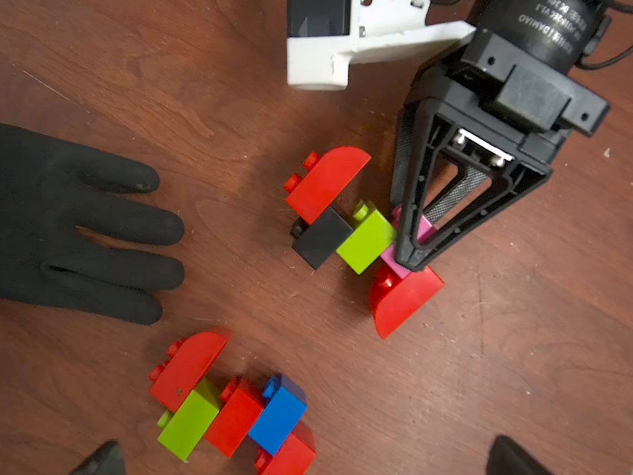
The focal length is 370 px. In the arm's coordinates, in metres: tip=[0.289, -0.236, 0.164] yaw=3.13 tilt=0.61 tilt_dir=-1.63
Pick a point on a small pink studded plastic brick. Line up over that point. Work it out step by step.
Small pink studded plastic brick: at (388, 257)
Going straight down, the gripper lands at: (303, 352)
Gap right in the picture ≈ 0.049 m
Gap up in the picture ≈ 0.056 m
Picture right, in the arm's axes = (cos(yaw), sin(yaw)) = (cos(3.13), sin(3.13)) = (-1.000, 0.012)
Picture up, in the arm's axes = (-sin(yaw), cos(yaw)) = (-0.012, -1.000)
Move = gap right * picture right + gap up * picture up = 0.049 * (-1.000, 0.012) + 0.056 * (-0.012, -1.000) = (-0.050, -0.055) m
Goal = tip + move = (0.289, -0.236) + (-0.050, -0.055) = (0.239, -0.291) m
Length of the move = sqrt((-0.050)^2 + (-0.055)^2) = 0.074 m
Lined up before the move (within 0.02 m)? 0.074 >= 0.02, so no
